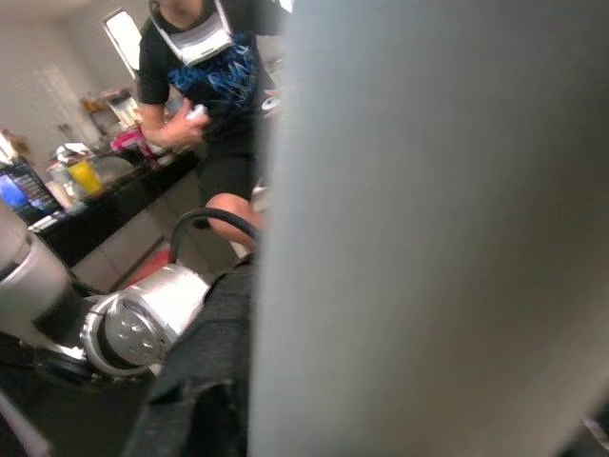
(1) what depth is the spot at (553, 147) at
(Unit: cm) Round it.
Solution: 6 centimeters
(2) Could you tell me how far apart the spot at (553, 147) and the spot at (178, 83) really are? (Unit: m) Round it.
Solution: 1.24 meters
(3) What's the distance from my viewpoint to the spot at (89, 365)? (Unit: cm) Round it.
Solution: 30 centimeters
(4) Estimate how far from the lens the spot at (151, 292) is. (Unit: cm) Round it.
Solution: 28 centimeters
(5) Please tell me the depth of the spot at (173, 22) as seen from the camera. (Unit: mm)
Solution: 1058 millimeters
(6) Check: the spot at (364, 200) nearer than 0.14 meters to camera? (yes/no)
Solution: yes
